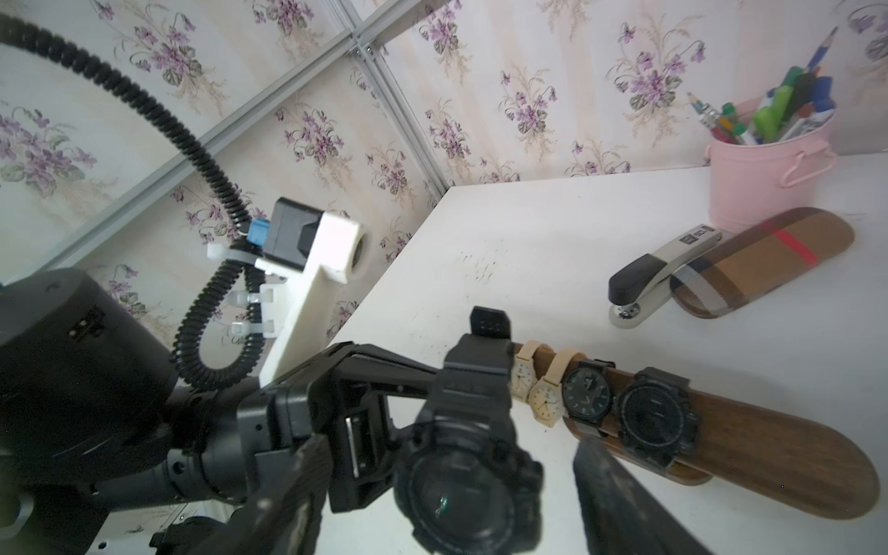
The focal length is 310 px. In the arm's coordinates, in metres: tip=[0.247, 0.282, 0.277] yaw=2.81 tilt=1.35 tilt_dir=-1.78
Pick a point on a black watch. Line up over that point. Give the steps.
Black watch: at (456, 485)
Spot straight below the gripper: (459, 461)
Offset right in the picture ~ -0.005 m
Offset up in the picture ~ -0.003 m
Picture right, in the arm's axes = (cos(yaw), sin(yaw)) = (cos(2.81), sin(2.81)) = (-0.946, 0.326)
Picture up, in the arm's axes = (-sin(yaw), cos(yaw)) = (-0.326, -0.946)
Move = offset right * picture right + offset up * picture up = -0.005 * (-0.946, 0.326) + (-0.003) * (-0.326, -0.946) = (0.006, 0.001) m
Target = tip + move = (0.247, 0.282) + (0.006, 0.001) = (0.253, 0.283) m
Distance to move = sqrt(0.006**2 + 0.001**2) = 0.006 m
Lined up to begin with (within 0.02 m)? 0.006 < 0.02, so yes
